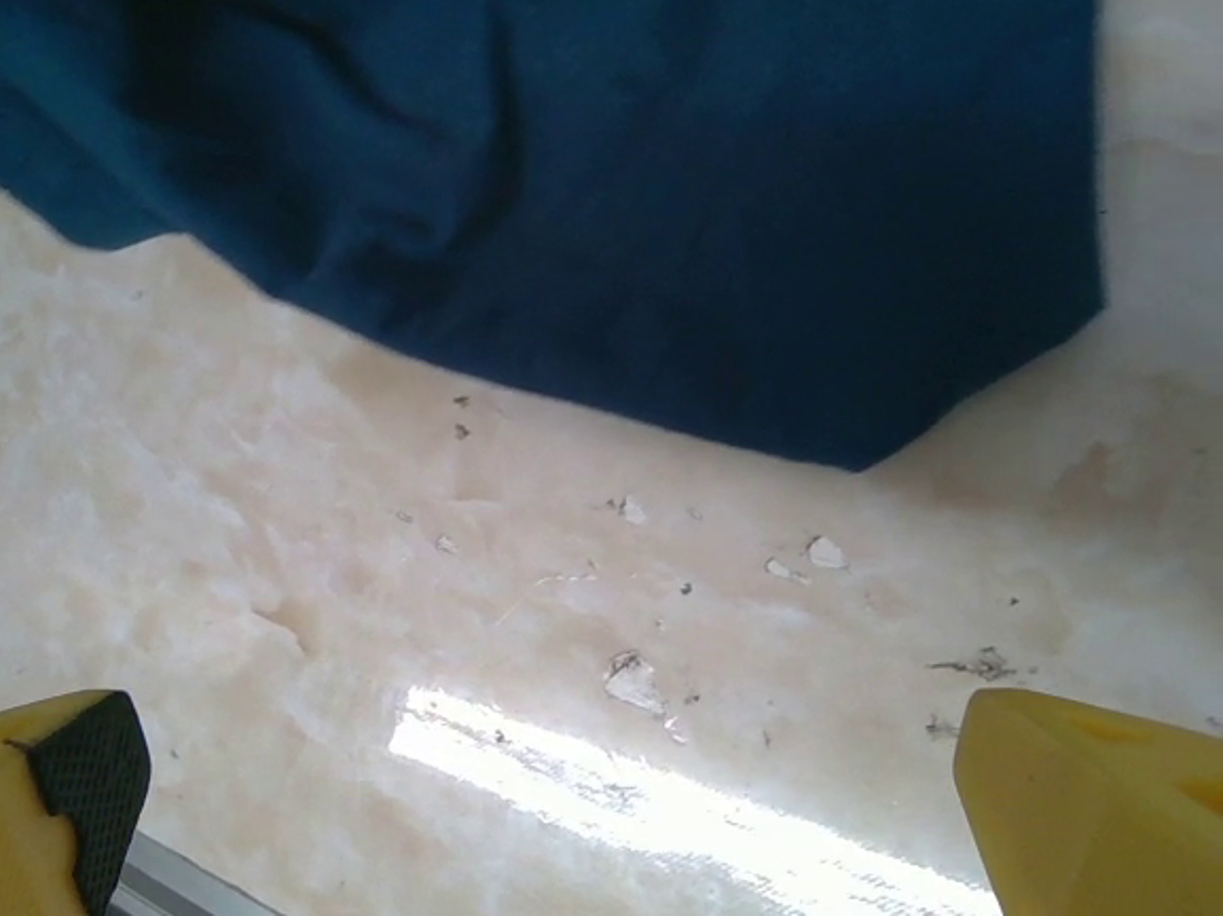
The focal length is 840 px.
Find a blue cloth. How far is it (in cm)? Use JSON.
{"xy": [722, 170], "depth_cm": 20.3}
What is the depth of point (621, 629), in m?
0.21
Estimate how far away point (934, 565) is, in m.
0.18
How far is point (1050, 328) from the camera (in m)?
0.17
